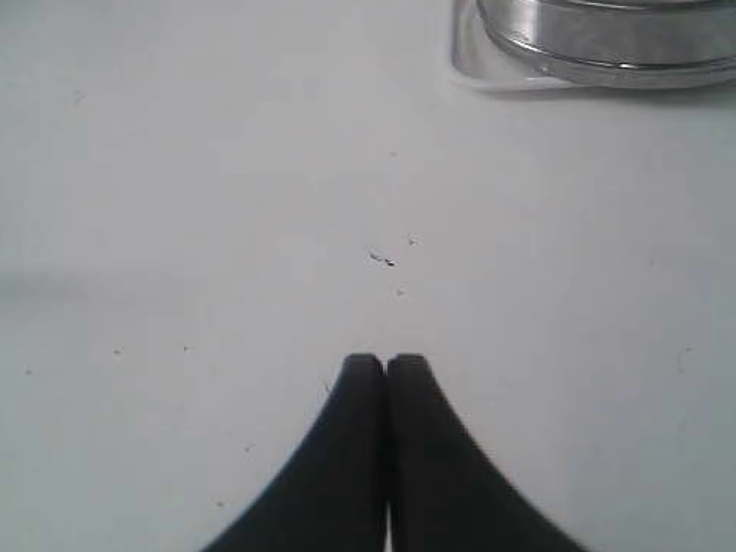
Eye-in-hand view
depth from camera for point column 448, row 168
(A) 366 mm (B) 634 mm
(A) 366 mm
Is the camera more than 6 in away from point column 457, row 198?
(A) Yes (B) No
(A) Yes
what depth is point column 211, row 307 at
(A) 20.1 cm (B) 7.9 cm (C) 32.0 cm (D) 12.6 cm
(C) 32.0 cm
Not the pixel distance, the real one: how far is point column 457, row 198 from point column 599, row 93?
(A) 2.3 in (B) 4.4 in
(B) 4.4 in
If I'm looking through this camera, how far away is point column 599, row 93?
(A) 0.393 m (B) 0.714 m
(A) 0.393 m
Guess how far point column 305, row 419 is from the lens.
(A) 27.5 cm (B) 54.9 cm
(A) 27.5 cm
